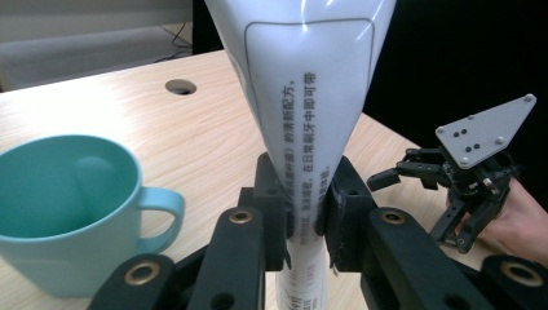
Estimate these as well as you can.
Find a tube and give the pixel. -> (308,97)
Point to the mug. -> (69,207)
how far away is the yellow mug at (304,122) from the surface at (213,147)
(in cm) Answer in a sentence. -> No yellow mug in view, so I can't say.
